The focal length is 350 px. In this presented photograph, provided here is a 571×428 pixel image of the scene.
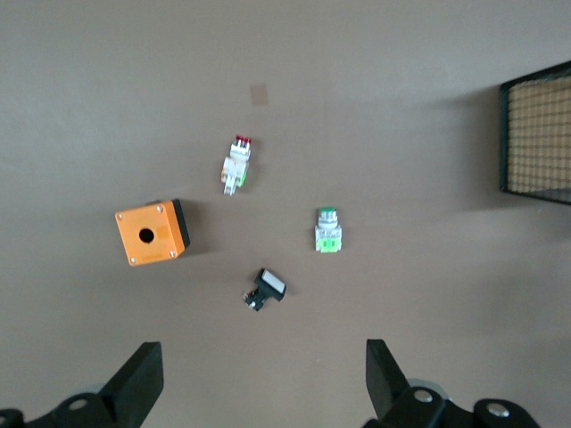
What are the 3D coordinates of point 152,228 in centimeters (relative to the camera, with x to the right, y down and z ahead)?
(-18.6, 1.5, 47.1)

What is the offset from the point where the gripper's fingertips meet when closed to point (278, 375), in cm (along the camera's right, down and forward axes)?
(-0.6, 20.8, 42.5)

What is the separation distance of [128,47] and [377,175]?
404 millimetres

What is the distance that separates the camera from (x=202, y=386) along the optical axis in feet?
1.953

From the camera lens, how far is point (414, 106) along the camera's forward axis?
19.61 inches

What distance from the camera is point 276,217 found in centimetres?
53.4

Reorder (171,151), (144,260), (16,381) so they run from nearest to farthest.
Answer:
(144,260) → (171,151) → (16,381)

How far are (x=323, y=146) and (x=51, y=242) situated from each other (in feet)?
1.490

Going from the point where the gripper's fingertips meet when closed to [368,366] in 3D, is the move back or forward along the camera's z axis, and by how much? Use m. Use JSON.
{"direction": "back", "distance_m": 0.019}

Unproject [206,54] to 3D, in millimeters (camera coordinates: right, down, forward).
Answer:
(-116, -231, 487)

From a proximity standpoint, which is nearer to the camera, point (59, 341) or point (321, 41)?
point (321, 41)

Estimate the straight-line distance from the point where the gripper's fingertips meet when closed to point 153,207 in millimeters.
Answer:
355

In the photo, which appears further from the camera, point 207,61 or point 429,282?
point 429,282

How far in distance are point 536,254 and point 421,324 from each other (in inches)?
8.25

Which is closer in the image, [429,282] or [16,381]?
[429,282]

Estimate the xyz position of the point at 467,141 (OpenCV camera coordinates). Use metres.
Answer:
(0.264, -0.113, 0.507)

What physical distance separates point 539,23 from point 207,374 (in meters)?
0.732

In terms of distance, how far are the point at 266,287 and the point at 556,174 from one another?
0.440 metres

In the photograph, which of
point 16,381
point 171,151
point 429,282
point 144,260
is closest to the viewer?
point 144,260

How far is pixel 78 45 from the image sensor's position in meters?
0.487

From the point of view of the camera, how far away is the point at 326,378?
58.9cm

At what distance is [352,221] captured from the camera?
0.533 metres

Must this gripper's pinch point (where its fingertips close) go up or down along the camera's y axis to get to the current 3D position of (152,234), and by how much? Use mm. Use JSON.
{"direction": "up", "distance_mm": 38}

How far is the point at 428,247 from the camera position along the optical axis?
0.540 meters

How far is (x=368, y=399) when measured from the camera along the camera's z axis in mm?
596

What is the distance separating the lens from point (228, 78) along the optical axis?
49.3 centimetres

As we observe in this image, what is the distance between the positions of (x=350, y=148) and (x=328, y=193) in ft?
0.240
